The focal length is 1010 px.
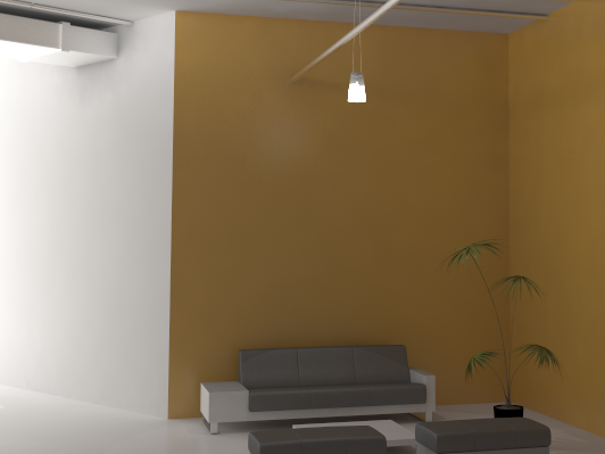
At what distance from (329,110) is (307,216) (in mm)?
1256

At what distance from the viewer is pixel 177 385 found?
11331mm

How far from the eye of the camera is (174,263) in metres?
11.3

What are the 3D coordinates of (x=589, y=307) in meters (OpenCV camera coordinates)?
(2.93, 0.83, 10.14)

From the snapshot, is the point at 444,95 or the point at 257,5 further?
the point at 444,95

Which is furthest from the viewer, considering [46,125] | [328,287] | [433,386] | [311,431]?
[46,125]

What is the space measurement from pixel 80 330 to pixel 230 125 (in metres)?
3.28

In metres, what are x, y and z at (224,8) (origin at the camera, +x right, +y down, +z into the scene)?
(-0.86, -2.42, 11.20)

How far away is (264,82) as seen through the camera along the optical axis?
11555 mm

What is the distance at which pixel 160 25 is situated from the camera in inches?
455

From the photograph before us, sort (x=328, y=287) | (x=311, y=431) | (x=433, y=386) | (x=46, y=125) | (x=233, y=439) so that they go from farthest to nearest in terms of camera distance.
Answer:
(x=46, y=125)
(x=328, y=287)
(x=433, y=386)
(x=233, y=439)
(x=311, y=431)

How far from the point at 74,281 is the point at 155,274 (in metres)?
1.74

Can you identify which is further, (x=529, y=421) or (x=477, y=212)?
(x=477, y=212)

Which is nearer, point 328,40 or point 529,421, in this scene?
point 529,421

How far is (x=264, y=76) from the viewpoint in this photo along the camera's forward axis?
1156 cm

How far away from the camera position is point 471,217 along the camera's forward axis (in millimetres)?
12048

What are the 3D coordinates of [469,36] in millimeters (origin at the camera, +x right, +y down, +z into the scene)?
(2025, -2315, 12075)

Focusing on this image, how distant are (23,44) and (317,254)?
13.2ft

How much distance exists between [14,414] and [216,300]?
259 centimetres

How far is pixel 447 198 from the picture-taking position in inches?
472

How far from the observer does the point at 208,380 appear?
11401mm

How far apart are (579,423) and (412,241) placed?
113 inches

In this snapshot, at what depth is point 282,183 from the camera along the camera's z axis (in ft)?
38.0
